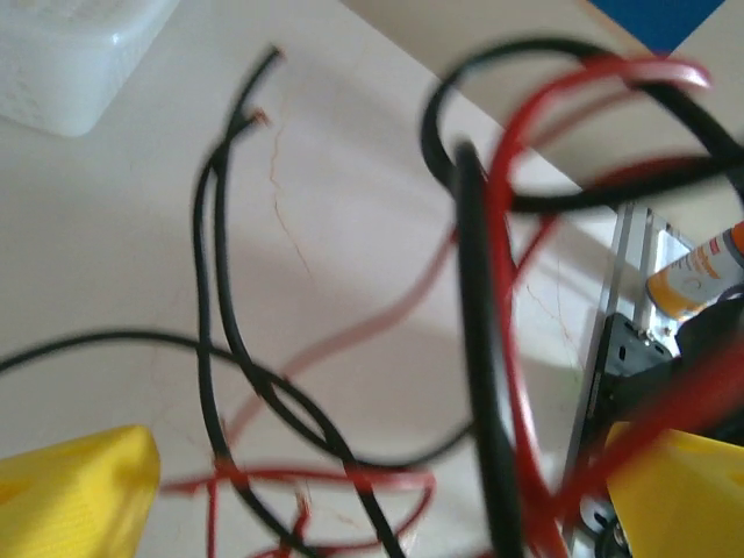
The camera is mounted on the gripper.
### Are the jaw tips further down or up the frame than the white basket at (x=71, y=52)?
down

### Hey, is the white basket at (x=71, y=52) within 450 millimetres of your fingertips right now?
yes

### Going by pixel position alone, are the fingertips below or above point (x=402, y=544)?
above

